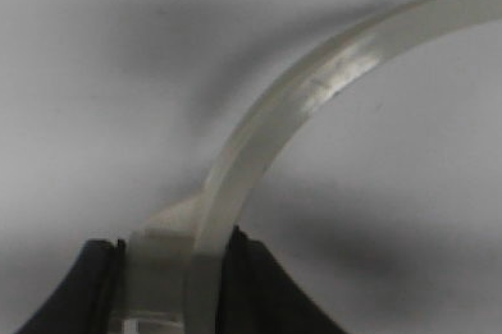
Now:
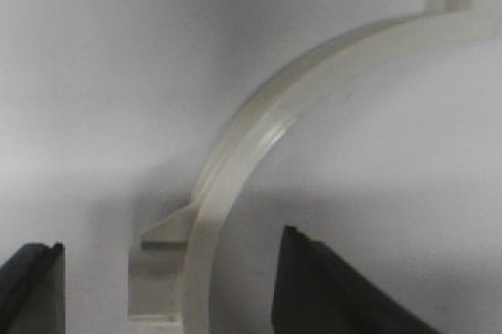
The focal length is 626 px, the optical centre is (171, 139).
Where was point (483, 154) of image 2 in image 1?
[494, 165]
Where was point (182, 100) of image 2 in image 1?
[244, 107]
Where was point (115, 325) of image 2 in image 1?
hidden
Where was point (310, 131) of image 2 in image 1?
[350, 138]
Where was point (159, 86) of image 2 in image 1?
[225, 94]
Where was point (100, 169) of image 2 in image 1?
[170, 163]
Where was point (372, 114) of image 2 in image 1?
[403, 127]
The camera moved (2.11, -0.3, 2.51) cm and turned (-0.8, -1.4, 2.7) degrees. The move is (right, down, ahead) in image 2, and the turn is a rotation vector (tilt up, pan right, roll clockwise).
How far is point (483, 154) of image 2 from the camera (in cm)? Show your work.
Same point in image 1: (494, 165)
Lens distortion: small
With the camera's turn undone = (494, 165) rotated by (0.8, 1.4, -2.7) degrees = (514, 141)
Disparity in x = 514 - 483 = 31 px
Pixels from centre = 514 - 171 = 343 px
Depth = (focal length * move right - pixels from centre * move ahead) / disparity = (626 * 2.11 - 343 * 2.51) / 31 = (1320.86 - 860.93) / 31 = 459.93 / 31 = 14.8 cm
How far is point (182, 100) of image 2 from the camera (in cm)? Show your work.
Same point in image 1: (244, 107)
Lens distortion: small
With the camera's turn undone = (244, 107) rotated by (0.8, 1.4, -2.7) degrees = (258, 94)
Disparity in x = 258 - 182 = 76 px
Pixels from centre = 258 - 171 = 87 px
Depth = (focal length * move right - pixels from centre * move ahead) / disparity = (626 * 2.11 - 87 * 2.51) / 76 = (1320.86 - 218.37) / 76 = 1102.49 / 76 = 14.5 cm
